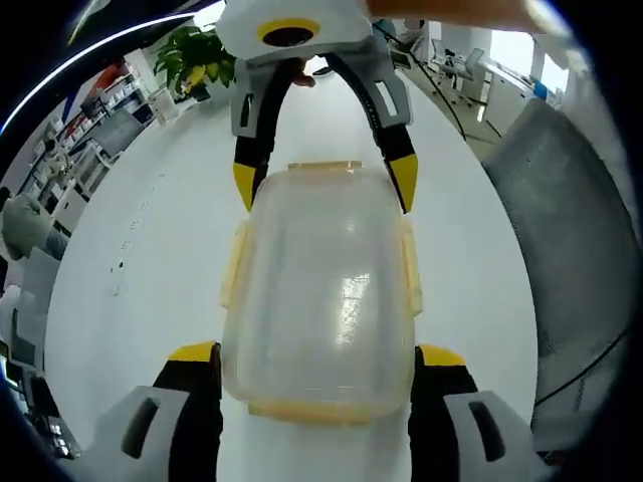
Which of point (456, 330) and point (362, 126) is the camera farther from?
Answer:
point (362, 126)
Estimate, in the real 3D scene, the distance from point (456, 330) to point (362, 126). Give it in mm. Just the number.
Answer:
342
Find the distance between point (147, 316) and the camera. Give it in mm. Just the number.
Answer:
201
Estimate the distance from the camera to point (318, 89). Give it in mm. Just the number.
Answer:
450
Tell me the distance between the camera and point (176, 125). Give it in mm. Just the number.
Answer:
541
Could you work out the distance between point (233, 221) and point (318, 89) in mm? Just the number.
Answer:
450
